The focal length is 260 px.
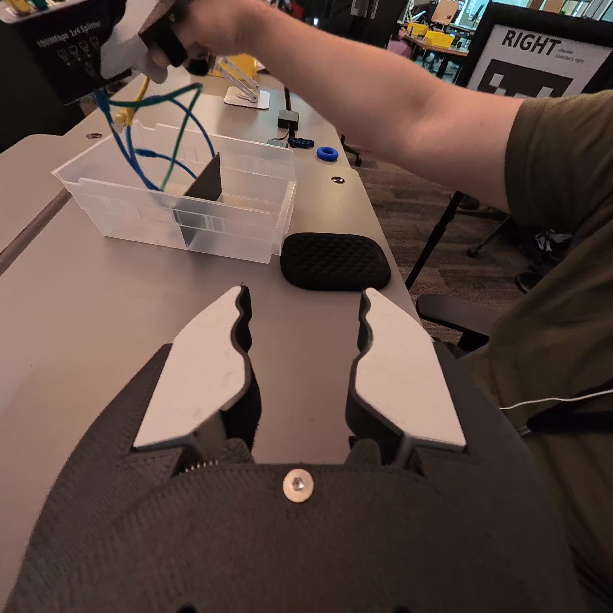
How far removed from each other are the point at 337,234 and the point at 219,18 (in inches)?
11.86

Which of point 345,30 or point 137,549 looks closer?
point 137,549

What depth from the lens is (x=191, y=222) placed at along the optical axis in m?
0.36

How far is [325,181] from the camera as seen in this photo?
0.63m

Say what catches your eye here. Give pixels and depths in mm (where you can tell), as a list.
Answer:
- loose yellow plug [124, 116]: 308 mm
- clear bin [232, 225]
- small black box [288, 116]: 885 mm
- switch [49, 49]: 230 mm
- blue ring [327, 152]

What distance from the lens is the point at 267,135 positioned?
825 mm

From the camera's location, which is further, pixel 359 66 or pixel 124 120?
pixel 124 120

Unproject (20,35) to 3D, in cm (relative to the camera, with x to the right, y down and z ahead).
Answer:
(-23.7, -22.4, 21.3)

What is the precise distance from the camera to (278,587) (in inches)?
1.52

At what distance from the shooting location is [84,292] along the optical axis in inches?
13.31

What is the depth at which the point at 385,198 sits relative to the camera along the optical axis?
2055mm

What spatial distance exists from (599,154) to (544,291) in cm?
14.7

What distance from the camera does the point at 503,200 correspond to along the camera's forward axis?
0.32m

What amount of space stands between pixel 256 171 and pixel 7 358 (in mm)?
443

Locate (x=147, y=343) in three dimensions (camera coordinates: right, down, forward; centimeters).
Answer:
(-19.1, 4.4, 30.8)

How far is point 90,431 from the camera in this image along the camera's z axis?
6.3 cm

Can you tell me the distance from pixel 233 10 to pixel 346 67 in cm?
13.6

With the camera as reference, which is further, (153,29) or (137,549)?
(153,29)
